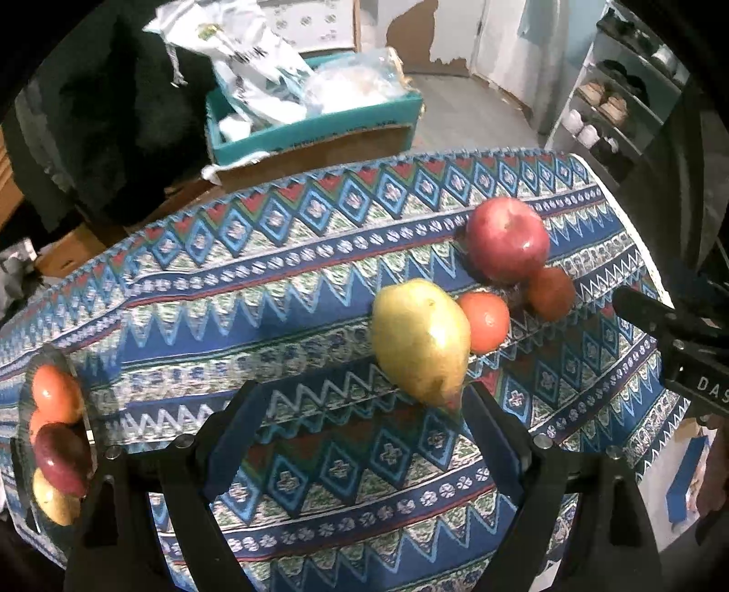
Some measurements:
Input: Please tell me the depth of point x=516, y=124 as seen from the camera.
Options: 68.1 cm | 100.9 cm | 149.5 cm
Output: 100.9 cm
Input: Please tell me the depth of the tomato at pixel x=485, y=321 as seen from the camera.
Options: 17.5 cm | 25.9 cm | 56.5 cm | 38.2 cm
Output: 17.5 cm
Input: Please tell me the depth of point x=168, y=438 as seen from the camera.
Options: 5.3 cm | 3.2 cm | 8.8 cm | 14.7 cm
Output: 14.7 cm
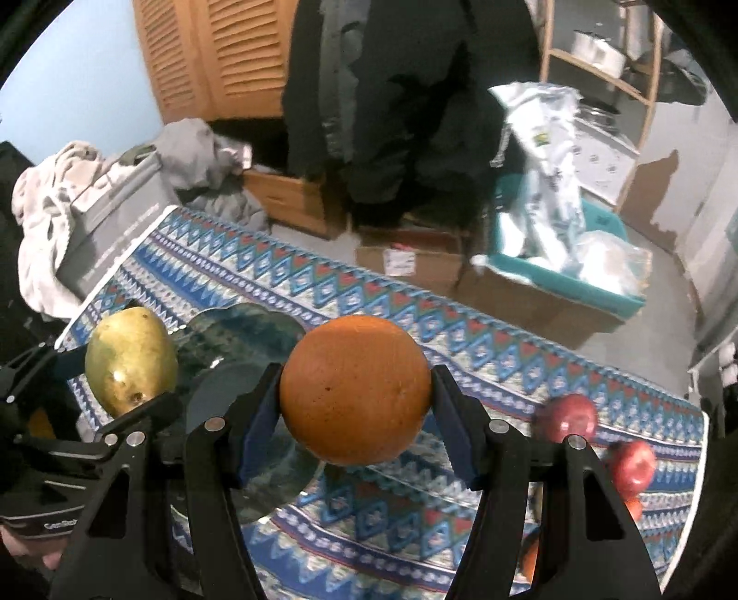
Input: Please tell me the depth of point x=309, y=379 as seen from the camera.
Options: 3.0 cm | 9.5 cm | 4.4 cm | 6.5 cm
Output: 9.5 cm
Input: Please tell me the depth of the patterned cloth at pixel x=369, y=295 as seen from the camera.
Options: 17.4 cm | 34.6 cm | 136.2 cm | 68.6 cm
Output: 34.6 cm
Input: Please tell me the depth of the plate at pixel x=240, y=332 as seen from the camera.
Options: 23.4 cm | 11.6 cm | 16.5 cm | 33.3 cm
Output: 33.3 cm
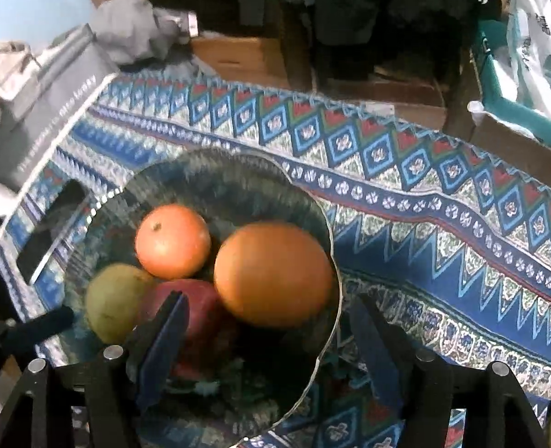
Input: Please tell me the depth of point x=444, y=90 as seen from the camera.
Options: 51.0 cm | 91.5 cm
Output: 51.0 cm
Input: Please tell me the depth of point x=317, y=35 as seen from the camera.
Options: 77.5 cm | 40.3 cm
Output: 40.3 cm
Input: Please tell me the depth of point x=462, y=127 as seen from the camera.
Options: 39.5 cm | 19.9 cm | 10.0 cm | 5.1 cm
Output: 39.5 cm
